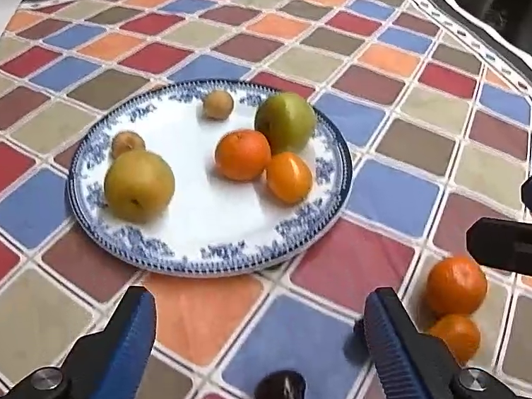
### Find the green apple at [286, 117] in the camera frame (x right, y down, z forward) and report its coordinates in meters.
(0.020, -0.051, 0.326)

